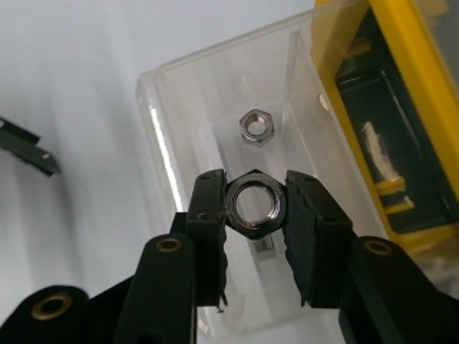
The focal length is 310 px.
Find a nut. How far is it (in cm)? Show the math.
Location: (256, 115)
Opposite edges: (256, 109), (256, 145)
Size in the image = 145 - 109 = 36 px
True size ~ 2.3 cm
Distance = focal length * true size / size in the image = 310 * 2.3 / 36 = 19.8 cm
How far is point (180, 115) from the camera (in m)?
0.186
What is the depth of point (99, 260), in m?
0.232
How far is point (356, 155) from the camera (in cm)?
20.2
